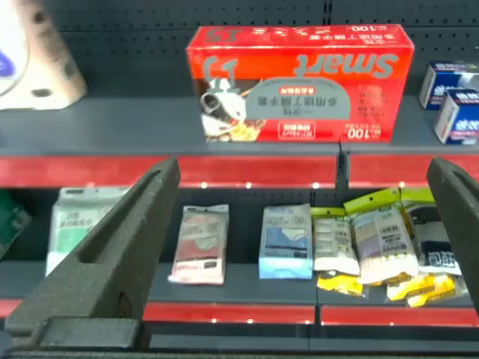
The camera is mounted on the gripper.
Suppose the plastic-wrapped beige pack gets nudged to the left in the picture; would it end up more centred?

no

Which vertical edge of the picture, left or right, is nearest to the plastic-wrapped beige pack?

left

